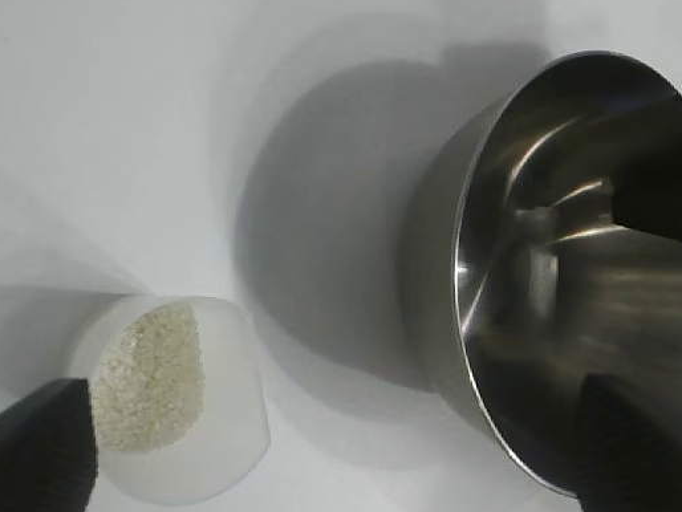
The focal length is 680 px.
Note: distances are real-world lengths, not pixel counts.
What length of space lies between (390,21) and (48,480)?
0.343 meters

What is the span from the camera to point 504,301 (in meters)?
0.414

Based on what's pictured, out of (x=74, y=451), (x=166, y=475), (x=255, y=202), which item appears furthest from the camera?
(x=255, y=202)

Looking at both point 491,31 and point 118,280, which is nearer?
point 118,280

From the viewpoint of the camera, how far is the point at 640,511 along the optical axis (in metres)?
0.100

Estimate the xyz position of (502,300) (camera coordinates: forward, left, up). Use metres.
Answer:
(0.413, -0.098, -0.027)

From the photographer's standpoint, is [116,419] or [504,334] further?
[504,334]

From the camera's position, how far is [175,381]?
30.6 cm

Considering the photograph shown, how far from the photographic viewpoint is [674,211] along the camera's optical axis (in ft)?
1.148

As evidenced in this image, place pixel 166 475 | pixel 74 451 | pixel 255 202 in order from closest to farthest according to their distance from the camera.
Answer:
pixel 74 451 → pixel 166 475 → pixel 255 202

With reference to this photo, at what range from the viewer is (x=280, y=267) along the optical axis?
1.186 feet

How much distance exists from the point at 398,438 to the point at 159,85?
0.790 ft

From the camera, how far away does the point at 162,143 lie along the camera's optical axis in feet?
1.067

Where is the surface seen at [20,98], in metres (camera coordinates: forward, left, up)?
(0.291, 0.137, 0.067)

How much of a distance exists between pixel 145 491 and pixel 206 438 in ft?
0.153

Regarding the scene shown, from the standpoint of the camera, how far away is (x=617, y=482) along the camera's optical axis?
10.6cm

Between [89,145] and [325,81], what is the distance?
13.1cm

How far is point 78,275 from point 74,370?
43 millimetres

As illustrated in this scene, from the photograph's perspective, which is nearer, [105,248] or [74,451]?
[74,451]

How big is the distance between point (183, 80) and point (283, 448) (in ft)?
0.649

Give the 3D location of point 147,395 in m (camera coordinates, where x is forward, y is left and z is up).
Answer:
(0.302, 0.086, -0.062)

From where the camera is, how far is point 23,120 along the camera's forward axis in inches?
11.48

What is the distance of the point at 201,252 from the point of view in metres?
0.337
